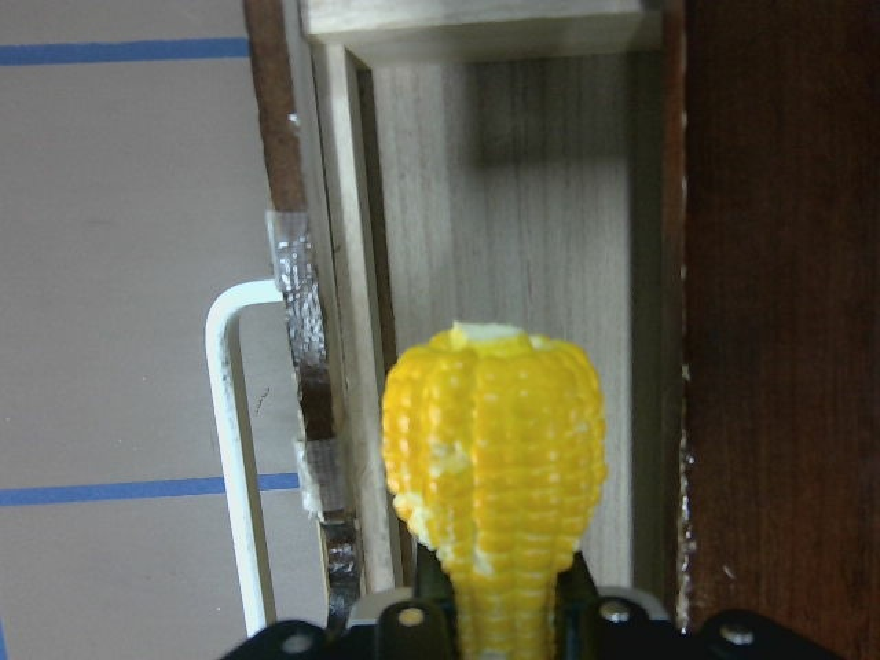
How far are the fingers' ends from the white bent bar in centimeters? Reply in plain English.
Estimated at 11.3 cm.

